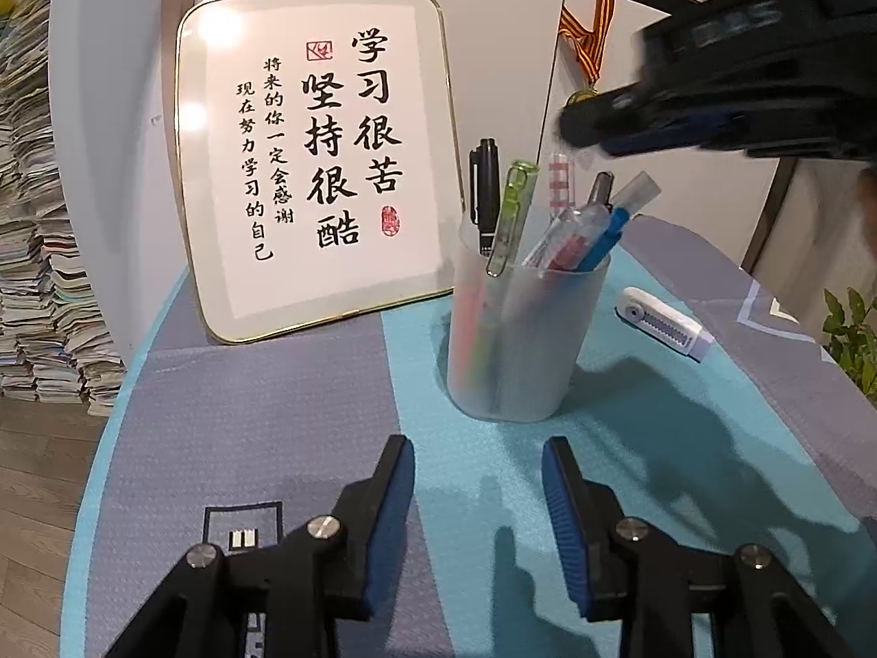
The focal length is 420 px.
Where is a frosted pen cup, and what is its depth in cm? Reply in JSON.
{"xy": [517, 326], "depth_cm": 17.7}
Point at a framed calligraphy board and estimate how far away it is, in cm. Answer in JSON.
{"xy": [319, 152], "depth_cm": 23.3}
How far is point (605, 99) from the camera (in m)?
0.12
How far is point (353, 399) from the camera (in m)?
0.22
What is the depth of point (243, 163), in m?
0.21
